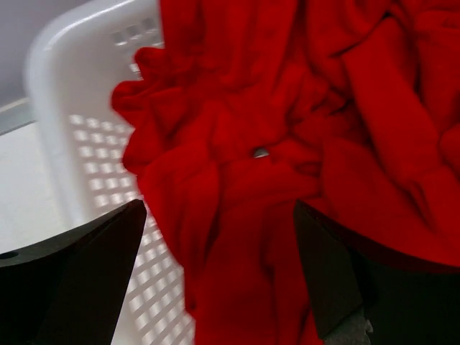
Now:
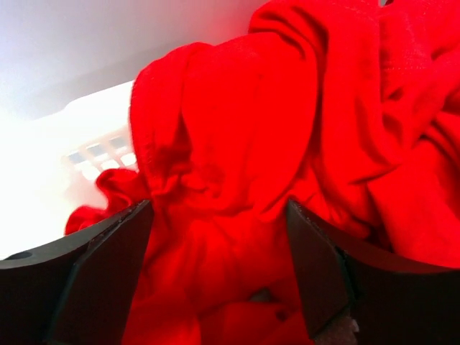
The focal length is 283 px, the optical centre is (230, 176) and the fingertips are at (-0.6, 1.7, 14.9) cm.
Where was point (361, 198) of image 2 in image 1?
[337, 70]
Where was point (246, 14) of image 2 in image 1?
out of view
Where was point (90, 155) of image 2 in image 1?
[128, 34]
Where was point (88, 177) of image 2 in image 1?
[126, 54]
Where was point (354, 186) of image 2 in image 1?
[332, 59]
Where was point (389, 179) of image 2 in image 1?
[358, 50]
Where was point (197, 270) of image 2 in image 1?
[211, 138]
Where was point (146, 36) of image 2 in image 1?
out of view
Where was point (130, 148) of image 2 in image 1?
[159, 28]
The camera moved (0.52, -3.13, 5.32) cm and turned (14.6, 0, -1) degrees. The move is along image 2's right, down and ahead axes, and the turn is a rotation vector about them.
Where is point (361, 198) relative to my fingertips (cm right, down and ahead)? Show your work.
Same point in image 1: (337, 70)
Lens distortion: small
Corrected for the turn = (337, 70) rotated by (-14.6, 0, 1) degrees = (332, 148)
Shift in y = 148 − 198 = -50 px
Pixels from centre = 148 − 176 = -28 px
Depth = (focal length × move down − pixels from centre × move ahead) / shift = (283 × (-3.13) − (-28) × 5.32) / (-50) = (-885.79 − (-148.96)) / (-50) = -736.83 / (-50) = 14.7 cm
Right of the camera = (x − centre x) × depth / focal length = (361 − 230) × 14.7 / 283 = 6.8 cm
Down from the camera = (y − centre y) × depth / focal length = (198 − 176) × 14.7 / 283 = 1.1 cm
Offset = (right, down, depth) − fingertips = (6.8, 1.1, 14.7) − (-0.6, 1.7, 14.9) = (7.4, -0.6, -0.2) cm
Between the fingers? no
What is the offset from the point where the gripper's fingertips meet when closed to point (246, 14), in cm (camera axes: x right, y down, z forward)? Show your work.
Same point in image 1: out of view, so can't triangulate
Depth ≈ 15.8 cm
Right of the camera ≈ 0.9 cm
Down from the camera ≈ -9.2 cm
Offset = (right, down, depth) − fingertips = (0.9, -9.2, 15.8) − (-0.6, 1.7, 14.9) = (1.5, -10.9, 0.9) cm
Between the fingers? no
